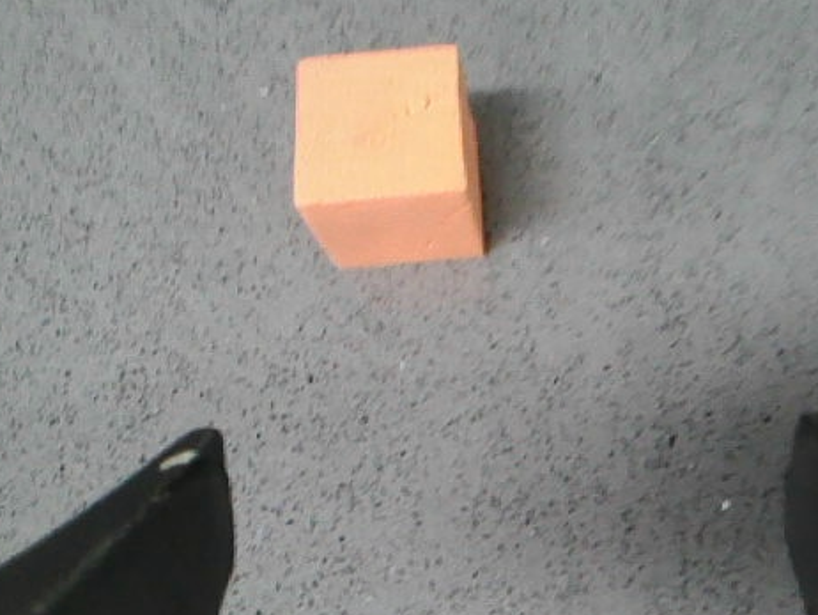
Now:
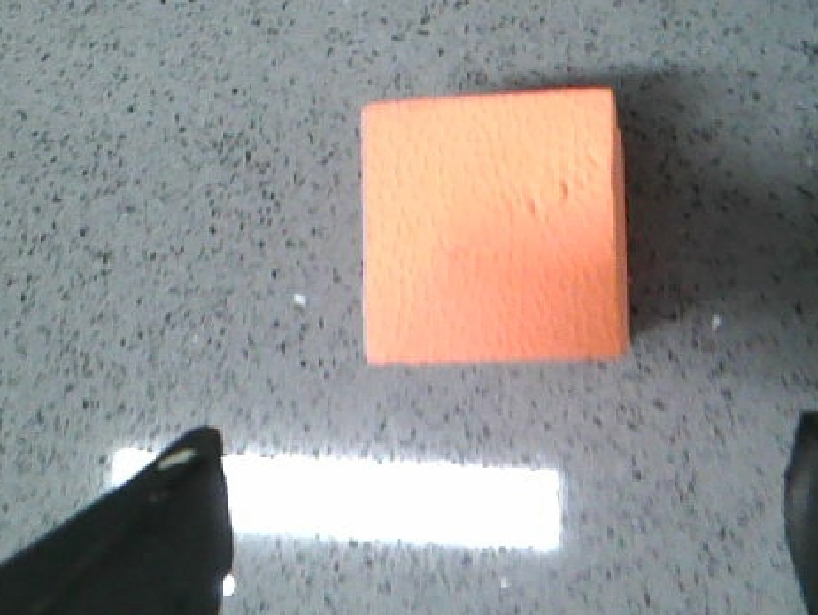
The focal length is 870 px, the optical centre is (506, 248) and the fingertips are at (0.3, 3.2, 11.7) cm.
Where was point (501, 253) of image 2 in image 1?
[387, 137]
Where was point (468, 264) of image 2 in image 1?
[365, 145]
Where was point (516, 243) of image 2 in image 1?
[396, 131]
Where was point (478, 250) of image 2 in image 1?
[372, 136]
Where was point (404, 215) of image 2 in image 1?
[323, 118]
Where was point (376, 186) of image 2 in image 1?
[305, 102]
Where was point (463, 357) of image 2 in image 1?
[361, 197]
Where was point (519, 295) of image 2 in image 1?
[399, 160]
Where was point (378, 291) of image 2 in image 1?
[304, 163]
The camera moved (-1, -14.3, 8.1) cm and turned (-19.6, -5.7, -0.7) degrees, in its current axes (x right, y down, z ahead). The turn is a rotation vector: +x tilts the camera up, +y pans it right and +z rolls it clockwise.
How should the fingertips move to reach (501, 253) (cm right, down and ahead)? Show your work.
Same point in image 1: (387, 137)
Lens distortion: small
Without the rotation = (387, 137) rotated by (19.6, 5.7, 0.7) degrees = (470, -191)
Shift in y = -191 - 253 = -444 px
Pixels from centre = -191 - 248 = -439 px
Depth = (focal length × move down - pixels from centre × move ahead) / shift = (870 × (-14.3) - (-439) × 8.1) / (-444) = (-12441 - (-3555.9)) / (-444) = -8885.1 / (-444) = 20.0 cm
Right of the camera = (x - centre x) × depth / focal length = (501 - 506) × 20.0 / 870 = -0.1 cm
Down from the camera = (y - centre y) × depth / focal length = (253 - 248) × 20.0 / 870 = 0.1 cm
From the fingertips = (right, down, depth) - fingertips = (-0.1, 0.1, 20.0) - (0.3, 3.2, 11.7) = (-0.4, -3.1, 8.3) cm
Would closing now pinch that exact spot? no
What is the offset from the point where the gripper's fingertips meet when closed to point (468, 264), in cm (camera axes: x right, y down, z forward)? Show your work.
Same point in image 1: (365, 145)
Lens distortion: small
Without the rotation = (365, 145) rotated by (19.6, 5.7, 0.7) degrees = (447, -181)
Shift in y = -181 - 264 = -445 px
Pixels from centre = -181 - 248 = -429 px
Depth = (focal length × move down - pixels from centre × move ahead) / shift = (870 × (-14.3) - (-429) × 8.1) / (-445) = (-12441 - (-3474.9)) / (-445) = -8966.1 / (-445) = 20.1 cm
Right of the camera = (x - centre x) × depth / focal length = (468 - 506) × 20.1 / 870 = -0.9 cm
Down from the camera = (y - centre y) × depth / focal length = (264 - 248) × 20.1 / 870 = 0.4 cm
From the fingertips = (right, down, depth) - fingertips = (-0.9, 0.4, 20.1) - (0.3, 3.2, 11.7) = (-1.2, -2.8, 8.4) cm
Would closing now pinch that exact spot? no
